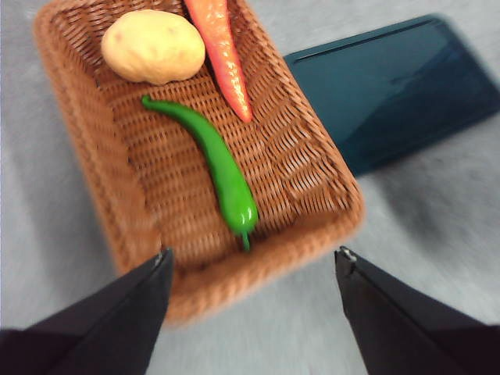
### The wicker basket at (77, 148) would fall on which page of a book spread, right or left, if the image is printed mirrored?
right

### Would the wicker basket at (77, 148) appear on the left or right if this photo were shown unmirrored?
left

